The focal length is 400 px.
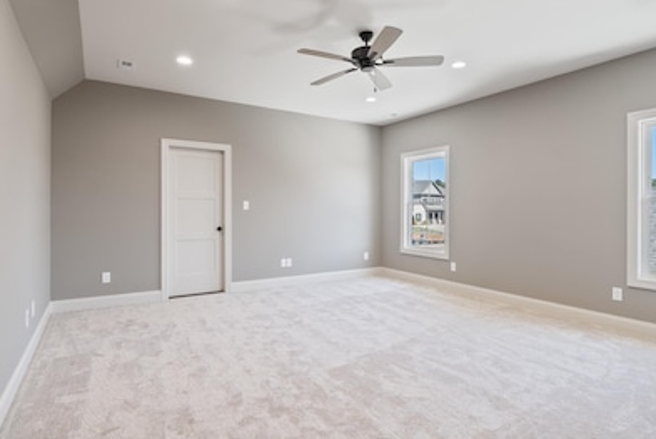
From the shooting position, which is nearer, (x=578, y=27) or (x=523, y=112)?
(x=578, y=27)

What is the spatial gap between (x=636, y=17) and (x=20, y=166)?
478 cm

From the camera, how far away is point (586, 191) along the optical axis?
4.18m

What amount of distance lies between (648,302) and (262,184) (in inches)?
182

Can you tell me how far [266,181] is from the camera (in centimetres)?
584

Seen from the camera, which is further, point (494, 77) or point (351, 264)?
point (351, 264)

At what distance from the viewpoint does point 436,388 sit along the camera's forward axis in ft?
8.97

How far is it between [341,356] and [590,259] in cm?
286

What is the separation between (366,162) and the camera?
22.5 feet

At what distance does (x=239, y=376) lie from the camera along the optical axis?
292 centimetres

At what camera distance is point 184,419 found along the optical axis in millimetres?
2365

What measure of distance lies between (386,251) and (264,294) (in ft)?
8.07

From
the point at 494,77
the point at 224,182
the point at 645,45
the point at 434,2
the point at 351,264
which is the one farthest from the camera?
the point at 351,264

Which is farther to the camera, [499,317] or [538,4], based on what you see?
[499,317]

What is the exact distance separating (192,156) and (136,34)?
6.94ft

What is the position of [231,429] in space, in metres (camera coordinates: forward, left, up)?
(2.26, 0.52, -1.13)

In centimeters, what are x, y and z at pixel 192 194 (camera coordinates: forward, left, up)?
(539, 179, 35)

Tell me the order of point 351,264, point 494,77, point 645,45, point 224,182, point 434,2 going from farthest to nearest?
point 351,264 → point 224,182 → point 494,77 → point 645,45 → point 434,2

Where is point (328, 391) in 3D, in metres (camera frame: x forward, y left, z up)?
(2.69, 0.00, -1.11)

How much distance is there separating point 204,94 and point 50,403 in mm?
3778

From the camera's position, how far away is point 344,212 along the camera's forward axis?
663 cm

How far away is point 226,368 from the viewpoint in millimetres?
3066

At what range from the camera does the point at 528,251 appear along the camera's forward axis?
15.6 ft
